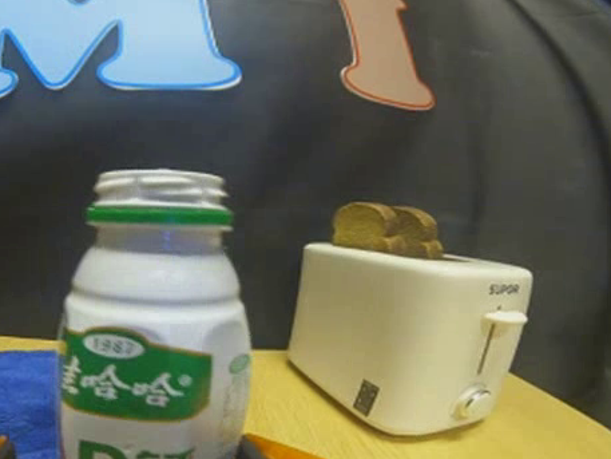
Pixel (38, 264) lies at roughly 14.9 inches from the camera.
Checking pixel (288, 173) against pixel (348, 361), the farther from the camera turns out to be pixel (288, 173).
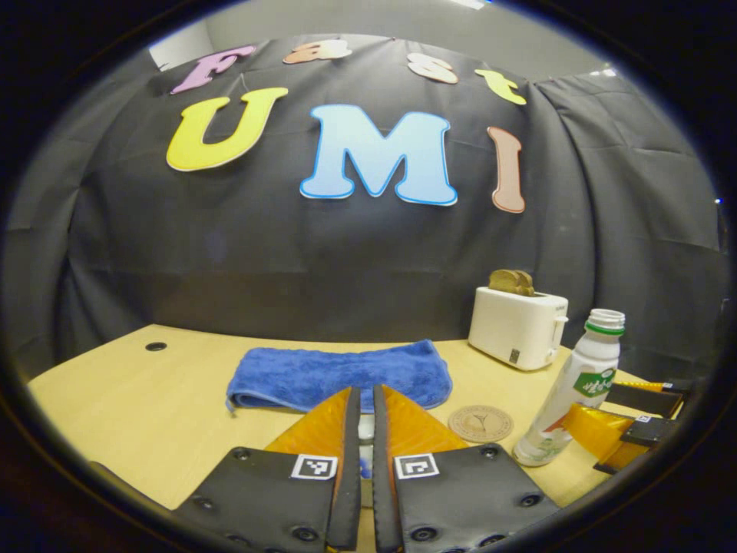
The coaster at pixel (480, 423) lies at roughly 10.4 inches from the camera.
